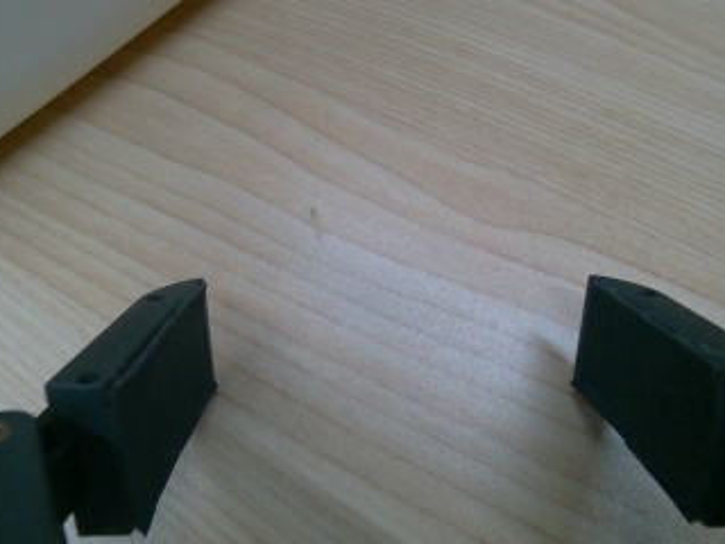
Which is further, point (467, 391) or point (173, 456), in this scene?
point (467, 391)

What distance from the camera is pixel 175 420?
2.94 inches

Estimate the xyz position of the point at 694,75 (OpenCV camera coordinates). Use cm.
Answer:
(10.3, -6.1, 15.4)

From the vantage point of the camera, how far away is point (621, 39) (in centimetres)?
16.1

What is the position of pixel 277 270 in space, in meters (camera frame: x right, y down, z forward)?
(-0.021, 0.000, 0.118)

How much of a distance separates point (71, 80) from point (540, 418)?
14.8 cm

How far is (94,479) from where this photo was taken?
6.1 cm

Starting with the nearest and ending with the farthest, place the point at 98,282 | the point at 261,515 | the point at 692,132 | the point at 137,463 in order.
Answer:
1. the point at 137,463
2. the point at 261,515
3. the point at 98,282
4. the point at 692,132

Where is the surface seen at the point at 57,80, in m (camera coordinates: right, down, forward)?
(-0.082, -0.052, 0.130)

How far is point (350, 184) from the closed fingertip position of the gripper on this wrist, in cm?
3.8

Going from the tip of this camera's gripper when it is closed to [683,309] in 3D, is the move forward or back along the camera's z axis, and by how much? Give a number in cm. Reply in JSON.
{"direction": "back", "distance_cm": 3.5}

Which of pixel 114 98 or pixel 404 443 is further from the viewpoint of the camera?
pixel 114 98

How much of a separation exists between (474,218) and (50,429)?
0.100 metres

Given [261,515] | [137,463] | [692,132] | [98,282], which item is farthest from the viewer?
[692,132]

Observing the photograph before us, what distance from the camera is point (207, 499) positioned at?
0.310 feet

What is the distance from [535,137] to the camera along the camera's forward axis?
140mm

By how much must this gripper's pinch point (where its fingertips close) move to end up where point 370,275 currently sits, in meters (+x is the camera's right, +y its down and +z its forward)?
(-0.005, -0.008, 0.006)

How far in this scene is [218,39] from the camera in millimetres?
156

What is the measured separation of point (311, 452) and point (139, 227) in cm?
7.0

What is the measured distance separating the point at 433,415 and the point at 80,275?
0.089m

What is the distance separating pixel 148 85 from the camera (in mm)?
146

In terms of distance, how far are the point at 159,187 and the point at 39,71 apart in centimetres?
4.2

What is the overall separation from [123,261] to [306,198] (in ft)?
0.157

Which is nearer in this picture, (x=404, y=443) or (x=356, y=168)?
(x=404, y=443)

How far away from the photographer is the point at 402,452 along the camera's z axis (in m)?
0.100

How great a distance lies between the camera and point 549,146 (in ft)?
0.455

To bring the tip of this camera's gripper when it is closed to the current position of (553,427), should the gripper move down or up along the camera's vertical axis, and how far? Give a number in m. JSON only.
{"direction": "down", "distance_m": 0.024}
